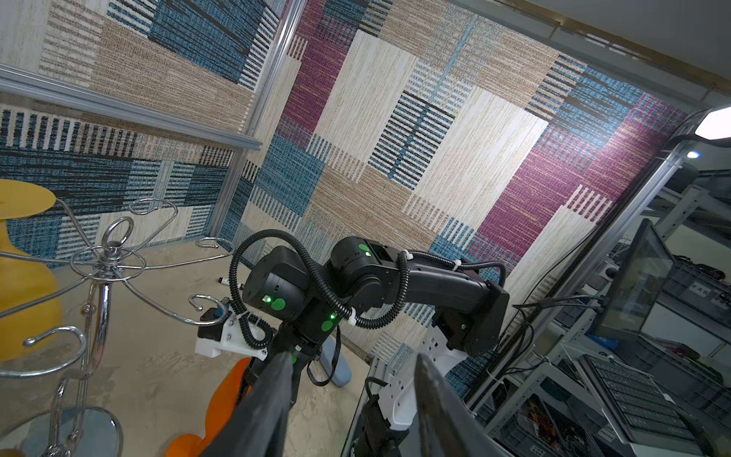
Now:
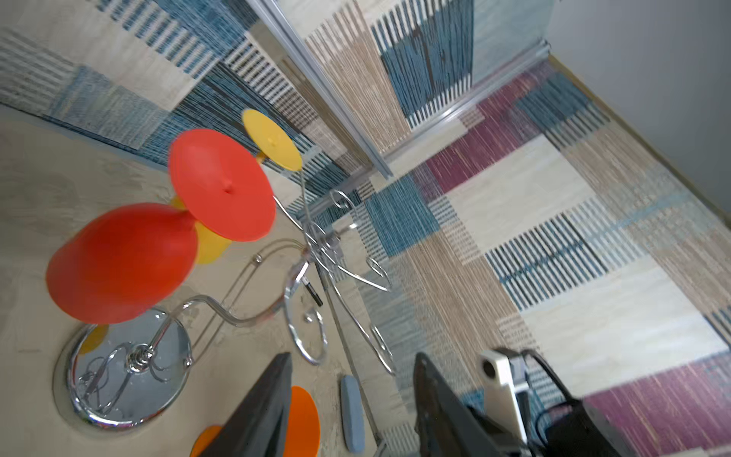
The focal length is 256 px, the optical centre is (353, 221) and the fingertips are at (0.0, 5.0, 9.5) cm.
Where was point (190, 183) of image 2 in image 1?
out of view
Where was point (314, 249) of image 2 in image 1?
[102, 270]
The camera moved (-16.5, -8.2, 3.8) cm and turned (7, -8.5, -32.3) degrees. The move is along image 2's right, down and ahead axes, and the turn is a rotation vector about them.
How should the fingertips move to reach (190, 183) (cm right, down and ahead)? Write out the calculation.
In image 1: out of view, so can't triangulate
Estimated depth ≈ 14.4 cm
Right of the camera ≈ -9.1 cm
Down from the camera ≈ -2.0 cm
Offset = (right, down, depth) − fingertips = (-9.1, -2.0, 14.4) − (0.0, 5.0, 9.5) = (-9.1, -7.0, 4.9) cm
Between the fingers? no
